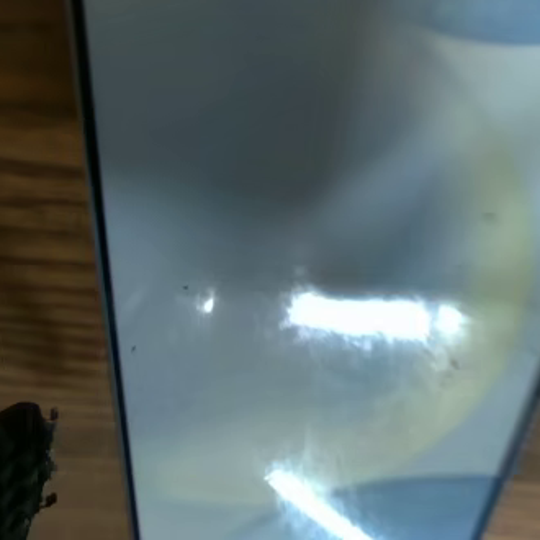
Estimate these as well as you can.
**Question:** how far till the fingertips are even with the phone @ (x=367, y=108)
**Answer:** The phone @ (x=367, y=108) is 0.3 inches ahead.

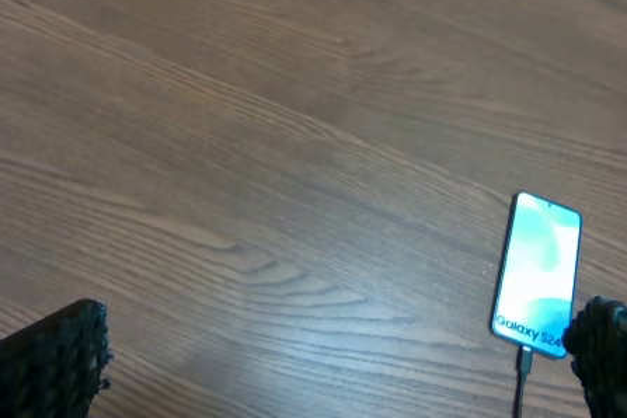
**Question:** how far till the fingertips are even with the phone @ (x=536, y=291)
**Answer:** The phone @ (x=536, y=291) is 11.0 inches ahead.

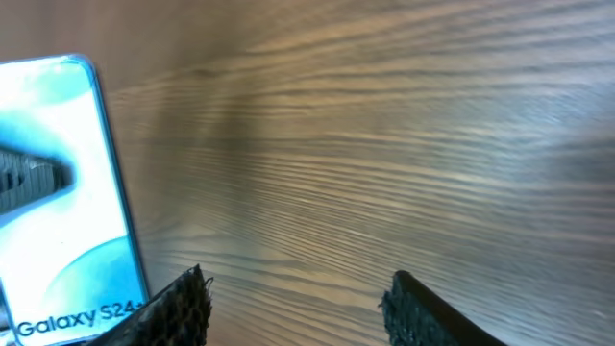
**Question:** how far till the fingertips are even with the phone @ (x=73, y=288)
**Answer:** The phone @ (x=73, y=288) is 2.4 inches ahead.

